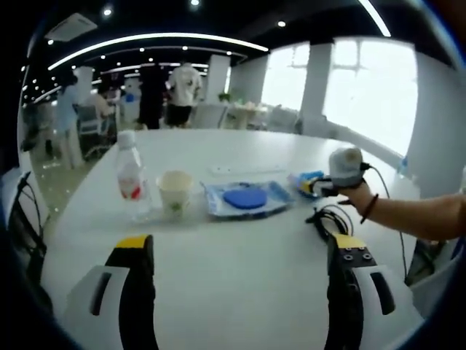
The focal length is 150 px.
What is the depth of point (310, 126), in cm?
140.8
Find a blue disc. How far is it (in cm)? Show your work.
Position in the image: (248, 198)
Opposite edges: (225, 201), (266, 197)
Span in the image = sqrt((266 - 225)**2 + (201 - 197)**2) = 41 px
True span ~ 9.9 cm
Distance from the camera = focal length * true span / span in the image = 150 * 9.9 / 41 = 36.2 cm
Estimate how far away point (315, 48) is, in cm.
216.8
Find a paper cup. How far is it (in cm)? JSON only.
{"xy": [173, 184], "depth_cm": 28.8}
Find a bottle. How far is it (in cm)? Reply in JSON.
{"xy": [135, 192], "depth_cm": 21.4}
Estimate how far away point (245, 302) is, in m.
0.156
